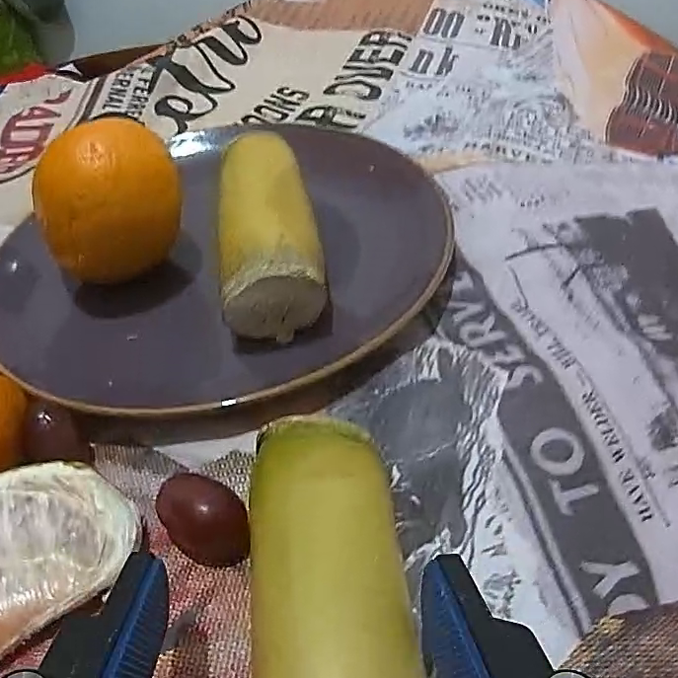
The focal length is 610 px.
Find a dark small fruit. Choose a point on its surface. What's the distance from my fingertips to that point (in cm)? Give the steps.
Where the fingertips would meet: at (295, 591), depth ≈ 12.9 cm
Dark small fruit: at (200, 514), depth ≈ 15.1 cm
Ahead = object depth - fingertip depth = 15.1 - 12.9 = 2.2 cm
Right of the fingertips ≈ -2.3 cm
Down from the fingertips ≈ -1.4 cm
Distance = sqrt(ahead^2 + right^2 + down^2) = sqrt(2.2^2 + (-2.3)^2 + (-1.4)^2) = 3.5 cm
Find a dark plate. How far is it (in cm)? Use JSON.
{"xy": [146, 349], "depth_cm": 21.2}
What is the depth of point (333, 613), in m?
0.110
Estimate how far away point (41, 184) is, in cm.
21.0
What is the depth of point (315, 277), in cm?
18.5
